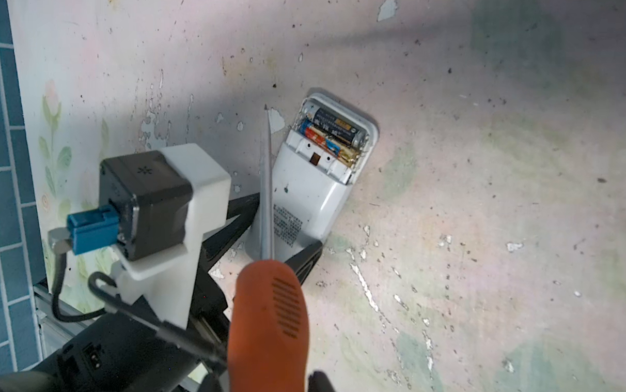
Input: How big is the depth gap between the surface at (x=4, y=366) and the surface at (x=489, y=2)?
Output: Approx. 35.2 cm
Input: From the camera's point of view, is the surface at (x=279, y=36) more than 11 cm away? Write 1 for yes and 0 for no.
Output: 1
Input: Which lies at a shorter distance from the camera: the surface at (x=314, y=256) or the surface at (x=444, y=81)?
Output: The surface at (x=444, y=81)
